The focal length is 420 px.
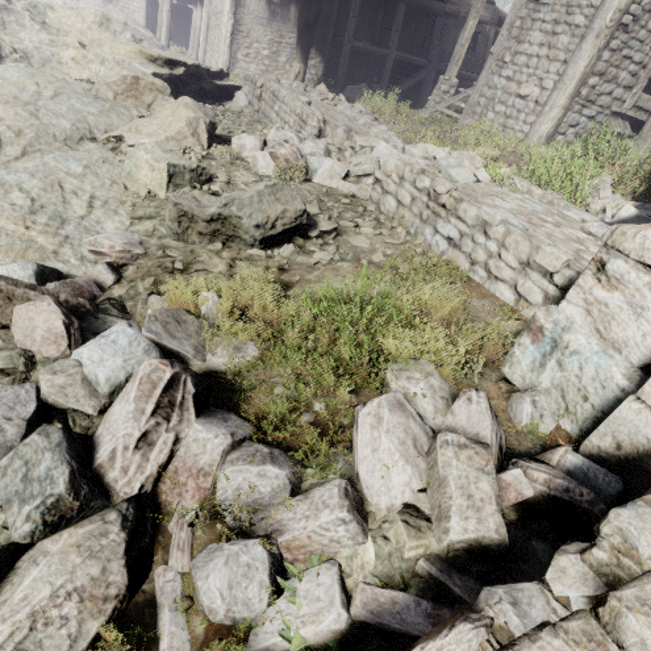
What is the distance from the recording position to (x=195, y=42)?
84.8ft

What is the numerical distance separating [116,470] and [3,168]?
424 centimetres

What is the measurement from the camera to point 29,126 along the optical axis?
5634mm

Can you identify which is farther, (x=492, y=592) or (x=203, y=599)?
(x=203, y=599)

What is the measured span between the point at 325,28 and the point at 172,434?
25104 mm

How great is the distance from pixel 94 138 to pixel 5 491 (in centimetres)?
606

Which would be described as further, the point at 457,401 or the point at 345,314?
the point at 345,314

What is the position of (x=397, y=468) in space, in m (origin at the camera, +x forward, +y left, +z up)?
(1.96, -0.34, -0.69)

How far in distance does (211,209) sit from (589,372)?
309 cm

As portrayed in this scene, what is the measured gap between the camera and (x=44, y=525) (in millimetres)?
1724

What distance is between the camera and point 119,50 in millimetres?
10121

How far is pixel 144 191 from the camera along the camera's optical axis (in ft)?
16.1

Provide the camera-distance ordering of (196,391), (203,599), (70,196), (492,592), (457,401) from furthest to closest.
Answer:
1. (70,196)
2. (457,401)
3. (196,391)
4. (203,599)
5. (492,592)

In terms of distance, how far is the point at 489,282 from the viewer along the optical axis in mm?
3847

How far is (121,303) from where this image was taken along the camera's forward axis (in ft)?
11.2

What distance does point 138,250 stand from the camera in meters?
3.86

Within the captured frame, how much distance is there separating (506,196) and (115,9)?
23.1 m

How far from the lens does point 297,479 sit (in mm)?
2070

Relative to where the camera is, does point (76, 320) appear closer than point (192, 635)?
No

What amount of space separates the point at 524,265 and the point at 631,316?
1.33 metres

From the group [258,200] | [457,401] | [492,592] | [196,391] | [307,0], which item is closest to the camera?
[492,592]

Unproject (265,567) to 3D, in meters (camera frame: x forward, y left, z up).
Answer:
(1.64, 0.25, -0.99)

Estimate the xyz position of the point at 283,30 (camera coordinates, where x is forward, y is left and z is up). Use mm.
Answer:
(21239, 2070, 14036)
